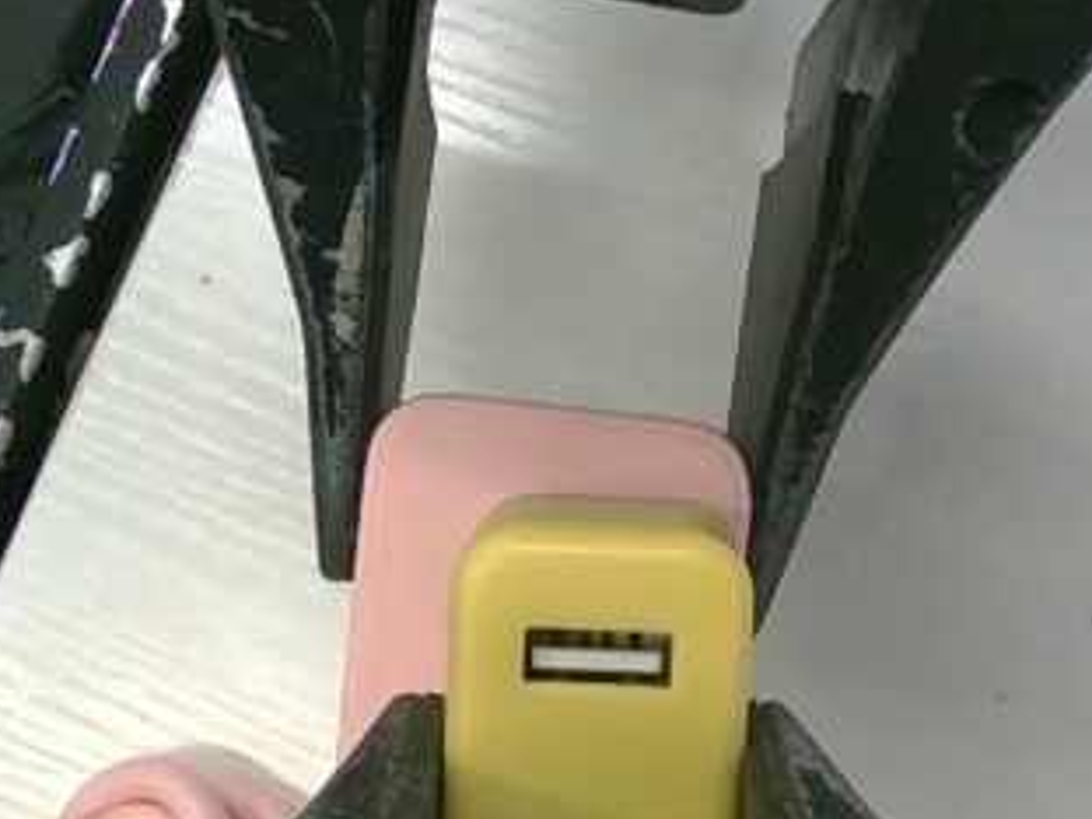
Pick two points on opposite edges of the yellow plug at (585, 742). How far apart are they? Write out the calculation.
Real span ~ 2.5 cm
Opposite edges: (445, 736), (738, 749)
Apparent span = sqrt((738 - 445)**2 + (749 - 736)**2) = 293 px
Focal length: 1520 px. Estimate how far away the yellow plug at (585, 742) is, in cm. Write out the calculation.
Depth = focal length * real span / apparent span = 1520 * 2.5 / 293 = 13.0 cm
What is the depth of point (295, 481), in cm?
25.1
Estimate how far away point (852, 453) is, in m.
0.25
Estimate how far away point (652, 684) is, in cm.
12.8
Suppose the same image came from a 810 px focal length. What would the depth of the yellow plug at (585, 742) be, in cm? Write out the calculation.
Depth = focal length * real span / apparent span = 810 * 2.5 / 293 = 6.9 cm
